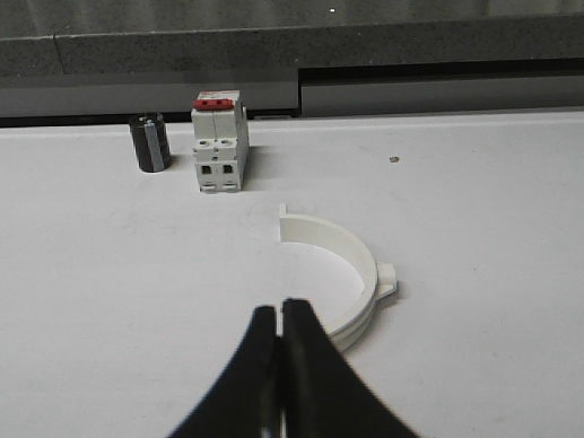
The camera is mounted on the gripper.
**Quick one: depth of the small dark cylinder at (150, 142)?**
473 mm

**Which one is deeper in the image, the point at (278, 361) or the red switch at (219, 146)?**
the red switch at (219, 146)

**How far is the point at (170, 279) from me, looking through this camera?**
371 mm

